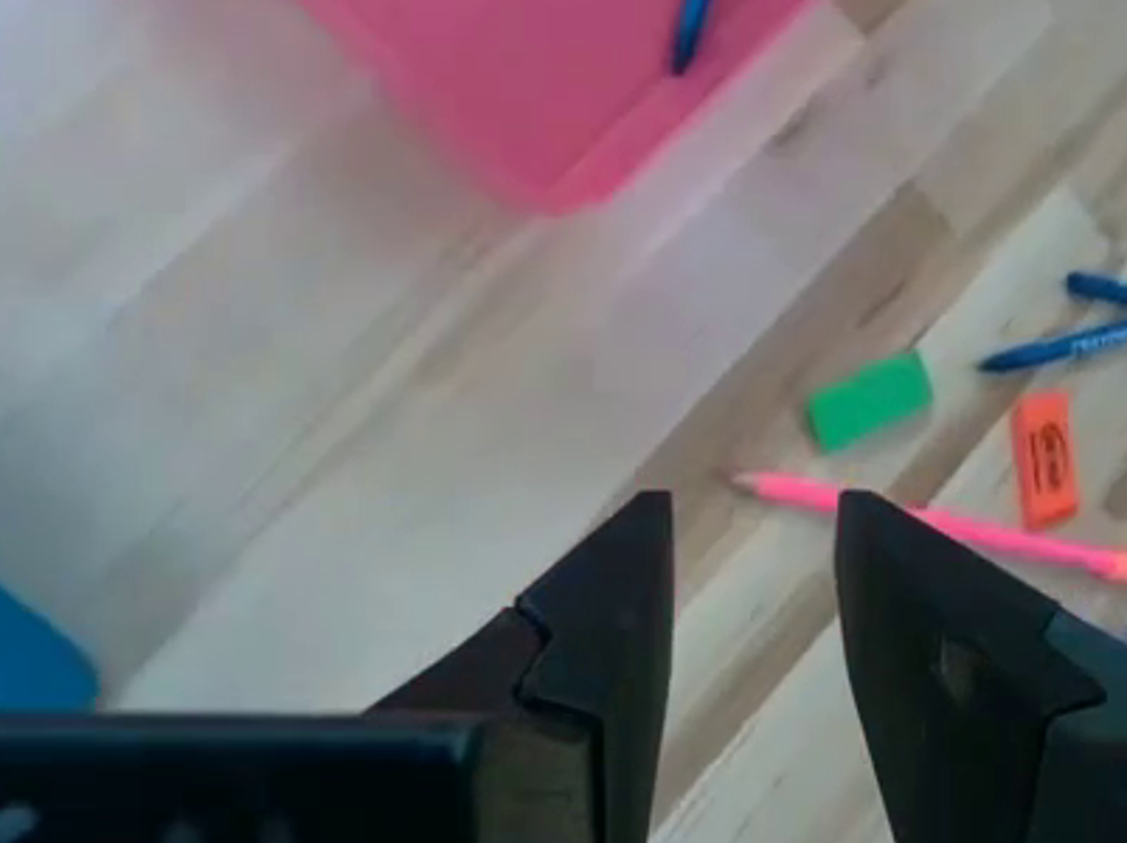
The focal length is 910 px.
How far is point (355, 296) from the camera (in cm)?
25.7
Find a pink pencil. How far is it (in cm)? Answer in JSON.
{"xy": [1041, 546], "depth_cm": 33.2}
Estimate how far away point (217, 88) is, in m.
0.244
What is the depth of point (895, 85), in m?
0.314
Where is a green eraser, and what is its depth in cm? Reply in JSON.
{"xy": [867, 400], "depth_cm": 31.0}
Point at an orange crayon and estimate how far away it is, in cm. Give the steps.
Pixel: (1044, 459)
Opposite edges: (1034, 391), (1052, 527)
Span in pixels = √((1052 - 1034)² + (527 - 391)²) = 137 px
Real span ≈ 5.1 cm
Depth = focal length · real span / span in pixels = 910 · 5.1 / 137 = 33.9 cm
